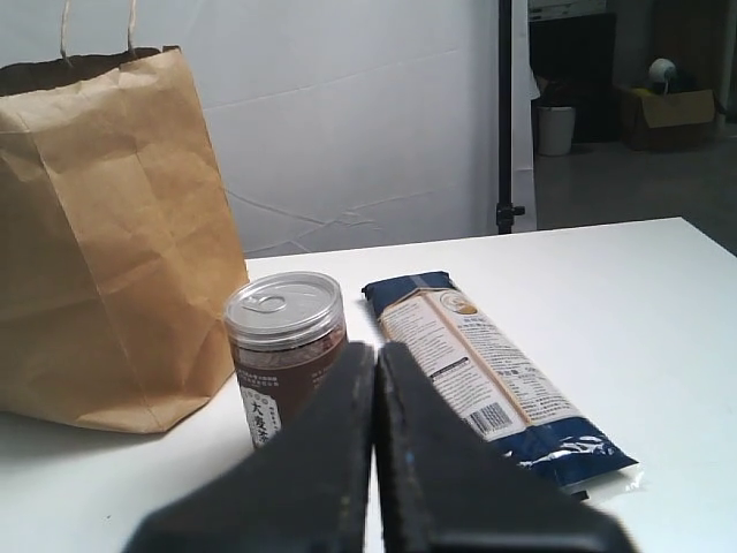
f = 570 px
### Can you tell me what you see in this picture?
I see a white table with a paper bag, a clear jar with a metal pull-tab lid and dark contents, and a long printed food packet, with my dark gripper in front.

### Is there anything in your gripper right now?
No, my gripper doesn't appear to be holding anything.

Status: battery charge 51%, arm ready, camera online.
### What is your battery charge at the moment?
51%

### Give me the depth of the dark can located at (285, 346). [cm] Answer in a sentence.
The camera is 34.1 cm from the dark can located at (285, 346).

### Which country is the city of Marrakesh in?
Morocco

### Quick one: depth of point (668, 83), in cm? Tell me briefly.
Looks like 367.9 cm.

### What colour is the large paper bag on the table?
Brown

